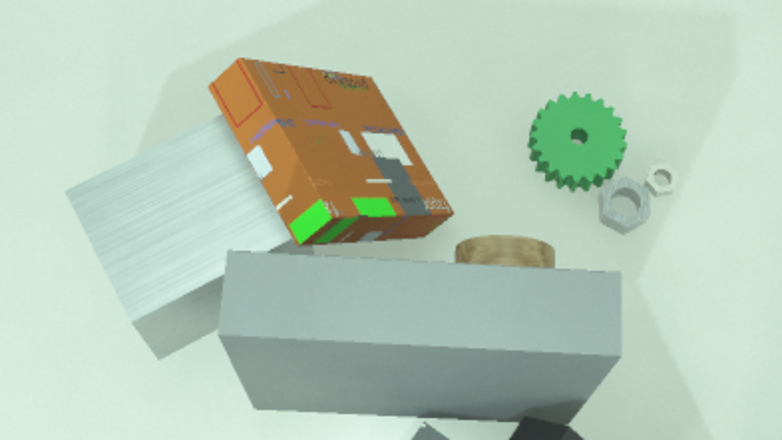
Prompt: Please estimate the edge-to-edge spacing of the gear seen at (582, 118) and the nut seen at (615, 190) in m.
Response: 0.004 meters

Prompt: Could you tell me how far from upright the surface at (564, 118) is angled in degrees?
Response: 89°

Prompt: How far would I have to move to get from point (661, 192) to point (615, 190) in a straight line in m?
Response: 0.027 meters

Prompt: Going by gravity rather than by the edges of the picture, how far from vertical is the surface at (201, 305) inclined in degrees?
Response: 0°

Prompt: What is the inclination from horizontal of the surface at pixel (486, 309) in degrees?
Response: 0°

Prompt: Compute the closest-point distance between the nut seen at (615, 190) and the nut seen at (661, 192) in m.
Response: 0.005 meters

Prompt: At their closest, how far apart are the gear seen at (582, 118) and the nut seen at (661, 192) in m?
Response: 0.016 meters

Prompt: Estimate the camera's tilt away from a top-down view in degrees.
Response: 19°

